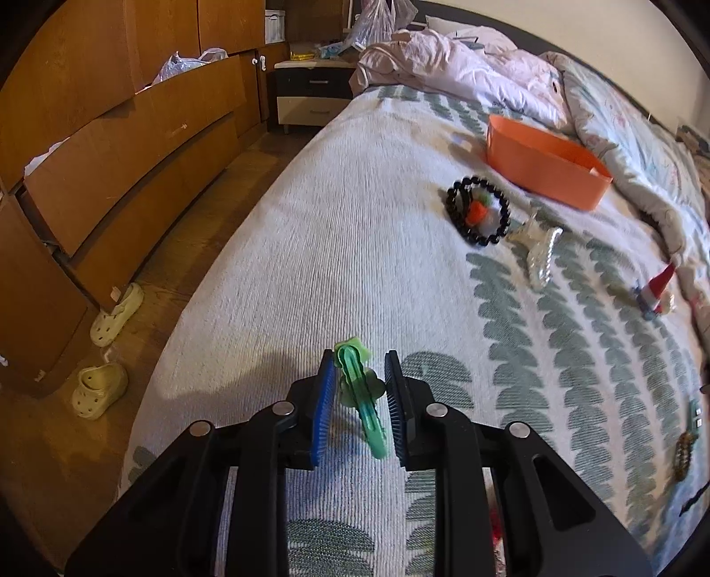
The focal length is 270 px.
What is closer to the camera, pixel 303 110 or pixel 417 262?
pixel 417 262

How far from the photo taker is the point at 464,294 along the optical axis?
185mm

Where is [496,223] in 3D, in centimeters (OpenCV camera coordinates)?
(12.0, -5.7, 21.0)

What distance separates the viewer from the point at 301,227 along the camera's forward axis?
0.731ft

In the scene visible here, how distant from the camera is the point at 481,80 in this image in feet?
1.71

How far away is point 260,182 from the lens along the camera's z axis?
3.290 ft

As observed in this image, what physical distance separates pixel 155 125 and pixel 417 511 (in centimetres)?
82.2

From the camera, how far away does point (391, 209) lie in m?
0.23

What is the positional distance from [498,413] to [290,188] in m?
0.28

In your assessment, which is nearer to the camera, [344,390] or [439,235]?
[344,390]

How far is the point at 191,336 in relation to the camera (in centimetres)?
16.7

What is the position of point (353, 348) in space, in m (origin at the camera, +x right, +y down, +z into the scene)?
(-0.001, 0.027, 0.123)

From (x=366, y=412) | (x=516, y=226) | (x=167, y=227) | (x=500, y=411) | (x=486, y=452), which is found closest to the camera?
(x=486, y=452)

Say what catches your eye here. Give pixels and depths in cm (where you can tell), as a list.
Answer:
- black bead bracelet (479, 215)
- red-and-white Santa clip (656, 286)
- green hair clip (360, 394): 11.2 cm
- nightstand (310, 93): 108.8 cm
- orange box (543, 162): 25.7 cm
- clear bead bracelet (543, 260)

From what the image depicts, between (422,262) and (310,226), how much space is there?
0.10 m

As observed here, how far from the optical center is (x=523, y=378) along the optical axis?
15.0 centimetres

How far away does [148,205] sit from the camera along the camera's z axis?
0.58 metres

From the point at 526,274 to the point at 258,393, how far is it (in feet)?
0.74
